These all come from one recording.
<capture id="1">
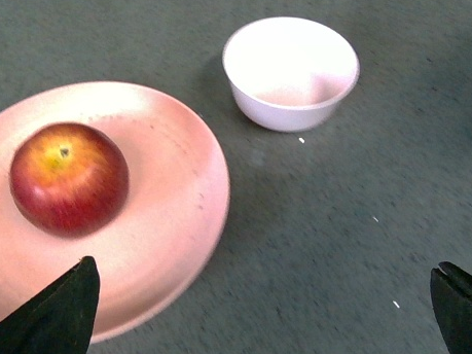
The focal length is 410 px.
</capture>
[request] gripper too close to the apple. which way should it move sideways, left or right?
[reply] Right.
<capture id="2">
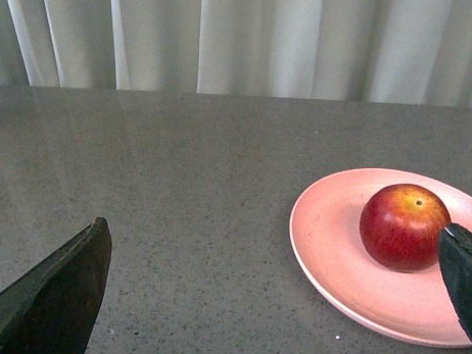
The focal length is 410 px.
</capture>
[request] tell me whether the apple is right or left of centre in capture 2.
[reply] Right.
